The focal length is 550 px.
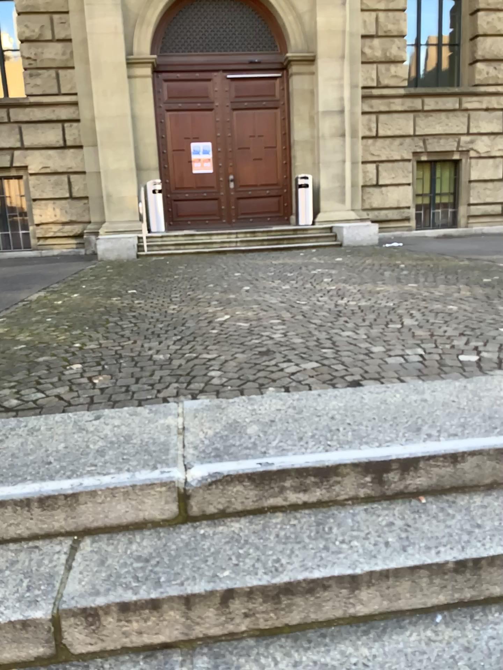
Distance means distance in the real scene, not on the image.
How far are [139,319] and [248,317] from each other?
33.6 inches

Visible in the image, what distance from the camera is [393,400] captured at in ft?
7.43

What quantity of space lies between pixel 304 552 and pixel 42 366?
2069mm

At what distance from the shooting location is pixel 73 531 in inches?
65.2

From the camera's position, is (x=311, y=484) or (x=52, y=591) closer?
(x=52, y=591)

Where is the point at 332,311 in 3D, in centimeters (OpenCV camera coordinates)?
(62, -12, 411)

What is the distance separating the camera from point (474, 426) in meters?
1.96

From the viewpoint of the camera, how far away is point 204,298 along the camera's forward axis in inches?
192

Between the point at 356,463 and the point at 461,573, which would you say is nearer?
the point at 461,573

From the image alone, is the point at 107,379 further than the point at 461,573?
Yes

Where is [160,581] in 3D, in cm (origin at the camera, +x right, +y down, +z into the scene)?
(-24, 67, 144)

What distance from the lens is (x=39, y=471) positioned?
5.86 ft

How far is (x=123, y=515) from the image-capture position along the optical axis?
1680 millimetres

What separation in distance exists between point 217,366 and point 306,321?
44.5 inches

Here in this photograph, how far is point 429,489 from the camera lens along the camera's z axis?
178cm

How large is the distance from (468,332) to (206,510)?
87.0 inches

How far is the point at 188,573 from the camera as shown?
4.81ft

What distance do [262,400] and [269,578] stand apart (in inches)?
38.4

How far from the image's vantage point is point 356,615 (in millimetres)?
1467

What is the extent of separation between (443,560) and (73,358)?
2.35m

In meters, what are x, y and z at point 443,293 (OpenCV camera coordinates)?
(1.58, -0.28, 4.50)

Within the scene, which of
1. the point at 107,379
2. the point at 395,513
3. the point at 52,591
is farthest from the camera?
the point at 107,379

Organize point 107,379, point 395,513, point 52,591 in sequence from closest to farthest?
point 52,591, point 395,513, point 107,379
